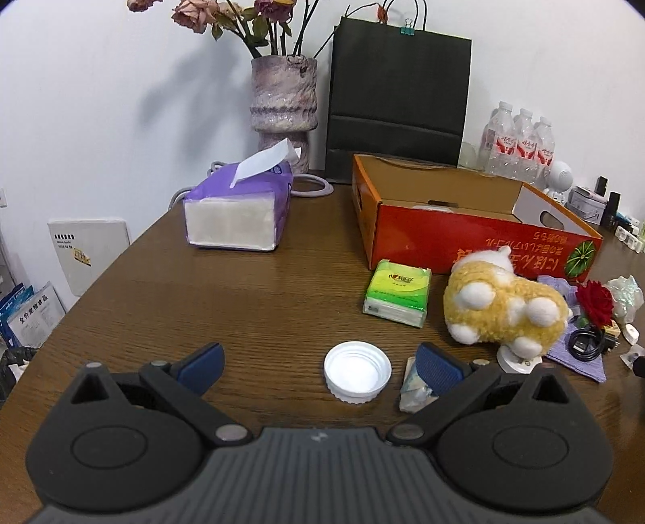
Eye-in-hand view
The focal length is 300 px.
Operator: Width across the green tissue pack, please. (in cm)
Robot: Just about 4.9cm.
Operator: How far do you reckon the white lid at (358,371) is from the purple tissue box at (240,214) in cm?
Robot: I get 19.6cm.
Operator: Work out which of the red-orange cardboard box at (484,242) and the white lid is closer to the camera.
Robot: That would be the white lid.
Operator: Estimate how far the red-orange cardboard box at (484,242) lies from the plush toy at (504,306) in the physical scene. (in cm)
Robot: About 11.3cm.
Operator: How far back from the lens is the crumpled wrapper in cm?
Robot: The camera is 16.3cm from the crumpled wrapper.
